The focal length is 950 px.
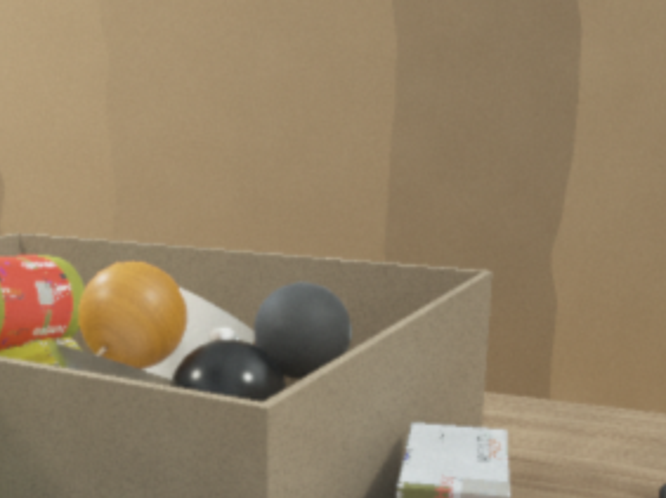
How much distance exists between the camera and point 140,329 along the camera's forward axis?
20.33 inches

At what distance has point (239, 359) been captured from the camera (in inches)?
19.85

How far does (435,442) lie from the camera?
46.6 cm

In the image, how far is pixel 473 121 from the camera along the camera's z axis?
2.827 ft

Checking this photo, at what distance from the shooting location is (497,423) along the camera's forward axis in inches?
27.37

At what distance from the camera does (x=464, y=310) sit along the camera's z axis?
22.70 inches

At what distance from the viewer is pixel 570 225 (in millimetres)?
849

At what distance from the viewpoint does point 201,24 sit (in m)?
0.93

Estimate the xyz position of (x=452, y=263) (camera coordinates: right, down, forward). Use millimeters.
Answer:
(105, 14, 886)

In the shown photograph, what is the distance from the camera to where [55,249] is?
76.5 cm
